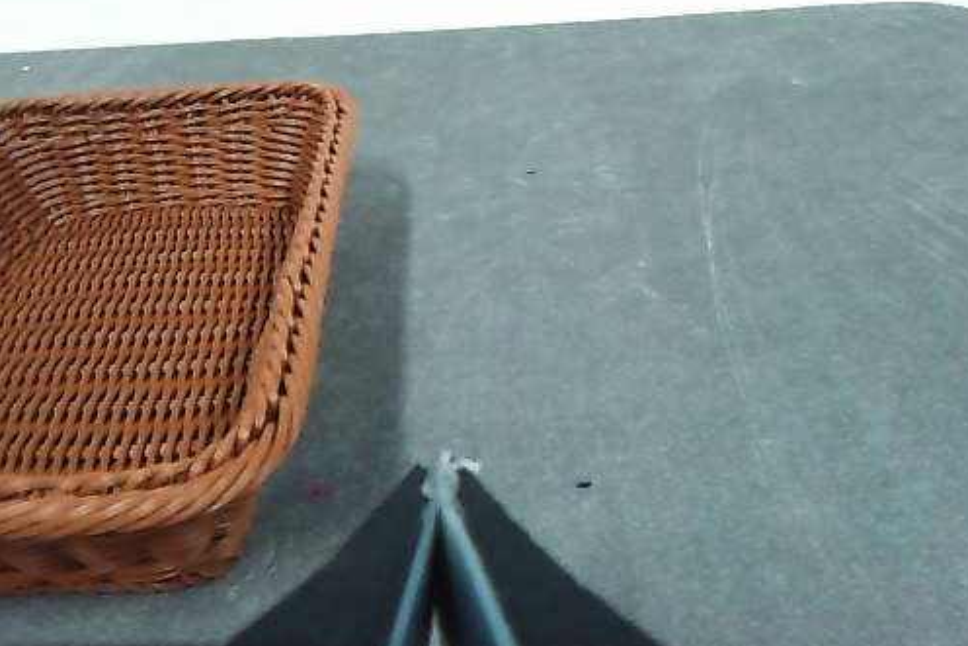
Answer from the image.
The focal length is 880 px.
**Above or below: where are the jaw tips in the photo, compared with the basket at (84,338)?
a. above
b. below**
b

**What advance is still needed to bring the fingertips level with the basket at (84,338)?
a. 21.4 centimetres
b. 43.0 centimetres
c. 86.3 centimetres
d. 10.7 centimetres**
a

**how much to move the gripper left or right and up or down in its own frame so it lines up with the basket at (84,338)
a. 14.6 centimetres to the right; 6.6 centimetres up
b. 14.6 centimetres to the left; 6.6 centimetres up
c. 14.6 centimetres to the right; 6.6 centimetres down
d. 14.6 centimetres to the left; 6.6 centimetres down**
d

